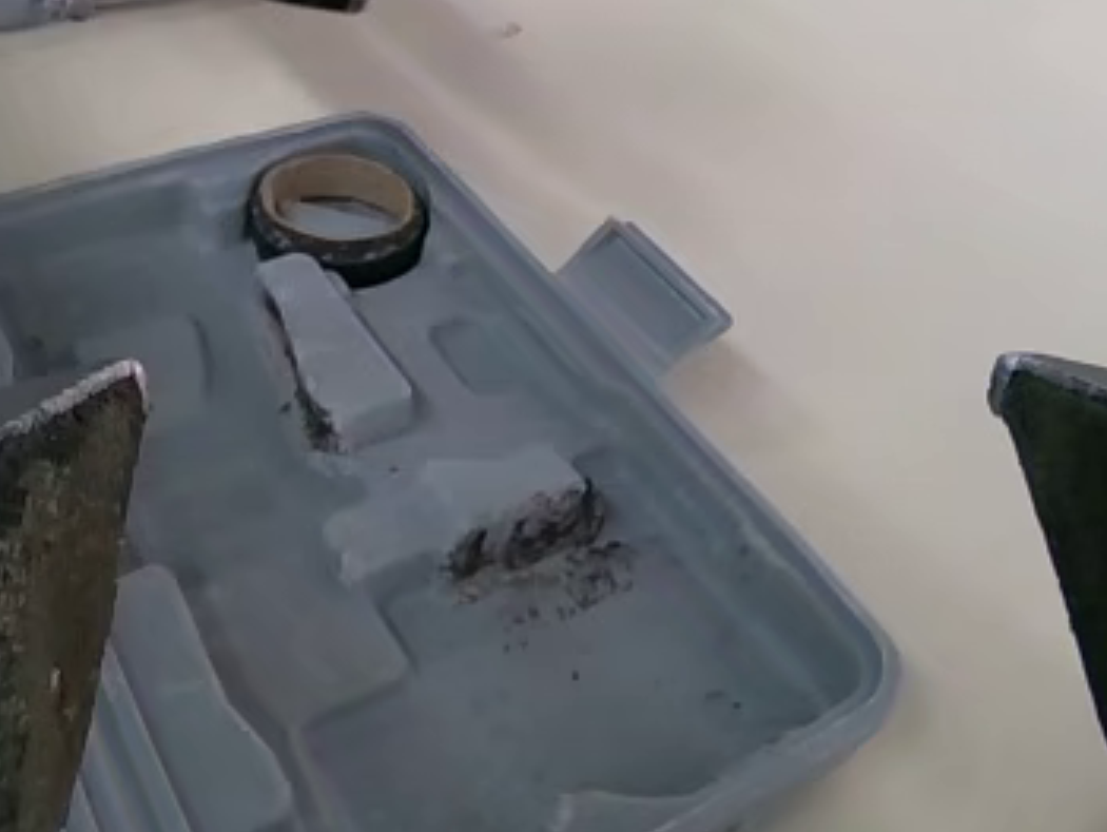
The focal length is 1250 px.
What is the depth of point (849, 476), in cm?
27.0
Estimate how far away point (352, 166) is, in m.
0.31
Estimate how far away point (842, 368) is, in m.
0.30
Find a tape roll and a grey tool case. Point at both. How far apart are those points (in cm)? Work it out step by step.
Tape roll: pixel (349, 181), depth ≈ 31.0 cm
Grey tool case: pixel (406, 735), depth ≈ 20.3 cm
Gap across the image ≈ 10.5 cm
Depth gap = 31.0 − 20.3 = 10.7 cm
Distance = √(gap across the image² + depth gap²) = √(10.5² + 10.7²) = 15.0 cm
